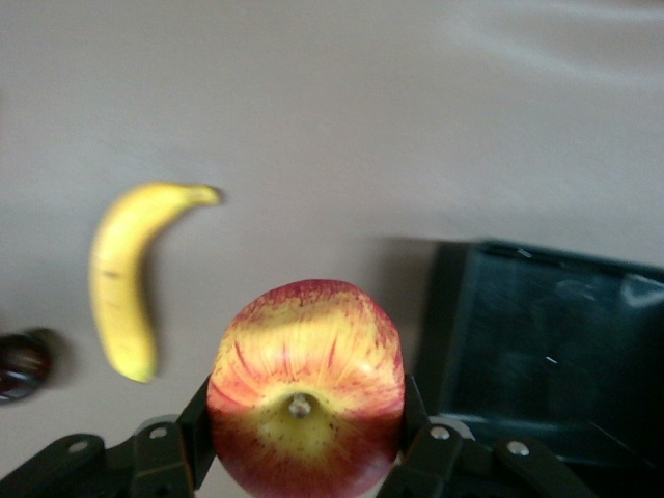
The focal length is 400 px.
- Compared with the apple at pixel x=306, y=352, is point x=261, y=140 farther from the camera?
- yes
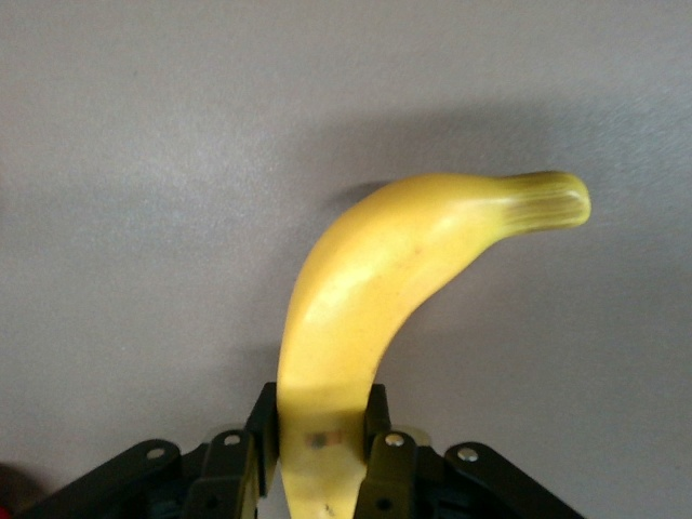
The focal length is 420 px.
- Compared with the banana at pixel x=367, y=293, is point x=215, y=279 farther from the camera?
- yes
